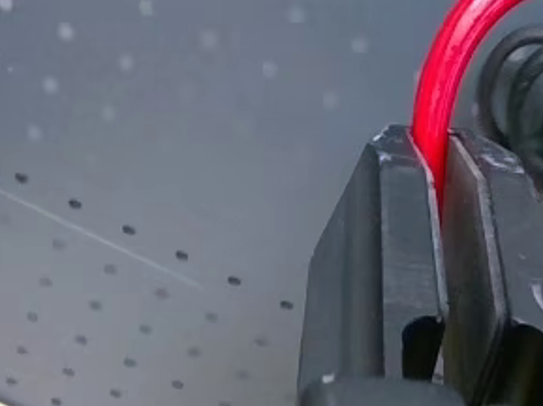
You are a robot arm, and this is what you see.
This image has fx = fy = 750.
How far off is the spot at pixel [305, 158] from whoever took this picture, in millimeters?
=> The spot at pixel [305, 158] sits about 280mm away.
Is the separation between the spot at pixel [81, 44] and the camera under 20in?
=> yes
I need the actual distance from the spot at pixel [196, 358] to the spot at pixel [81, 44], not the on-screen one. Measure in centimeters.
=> ~15.2cm
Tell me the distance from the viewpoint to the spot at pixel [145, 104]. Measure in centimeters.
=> I'd estimate 28.5cm.
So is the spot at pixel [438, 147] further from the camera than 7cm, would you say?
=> yes
